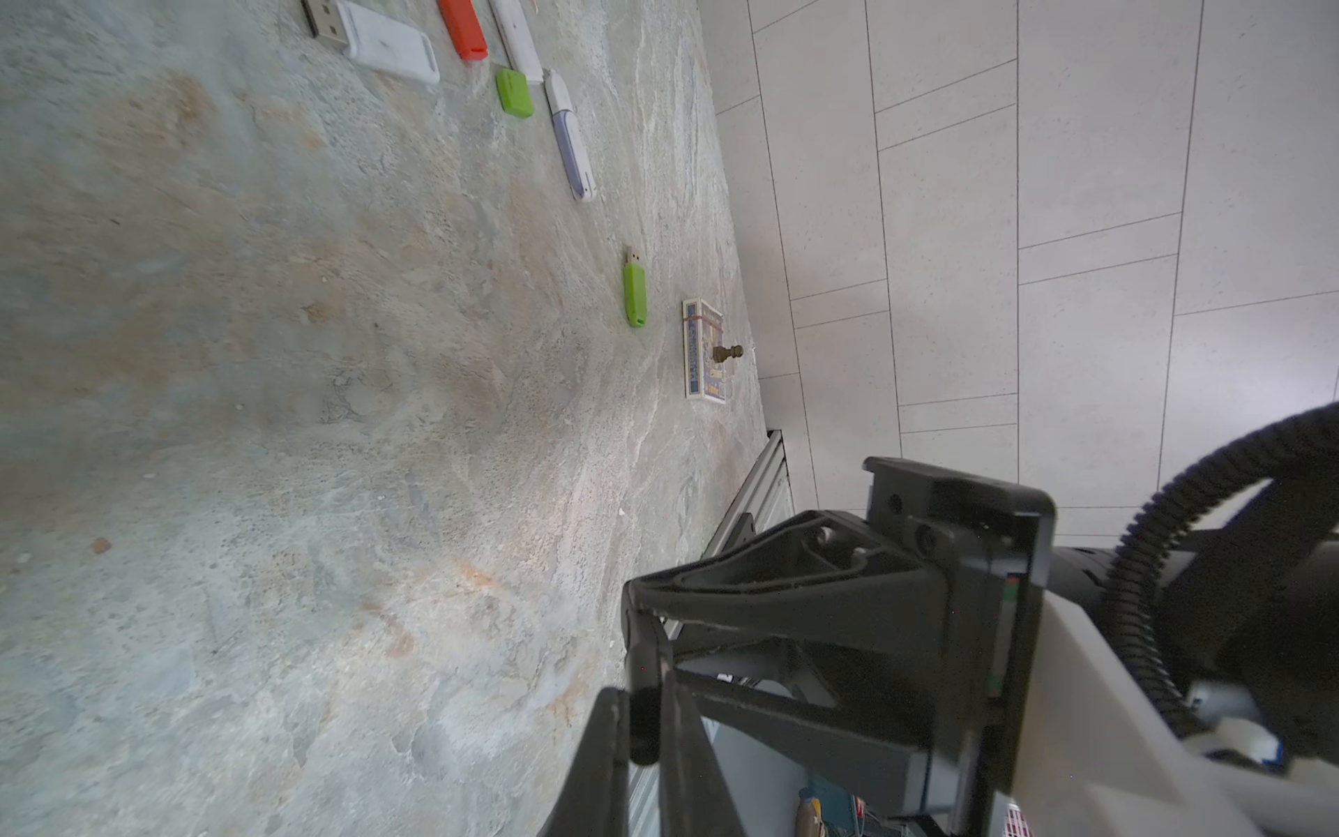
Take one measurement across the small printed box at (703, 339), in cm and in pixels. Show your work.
Actual size ≈ 8.8 cm
Edge pixels: (702, 300), (706, 399)
Size in the image = √((706 − 702)² + (399 − 300)²) = 99 px
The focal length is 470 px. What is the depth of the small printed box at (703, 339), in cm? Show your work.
Depth = focal length × actual size ÷ size in the image = 470 × 8.8 ÷ 99 = 41.8 cm
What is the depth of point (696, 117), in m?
0.505
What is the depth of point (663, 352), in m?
0.398
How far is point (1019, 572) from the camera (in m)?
0.118
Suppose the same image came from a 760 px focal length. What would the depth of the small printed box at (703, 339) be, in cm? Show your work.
Depth = focal length × actual size ÷ size in the image = 760 × 8.8 ÷ 99 = 67.6 cm
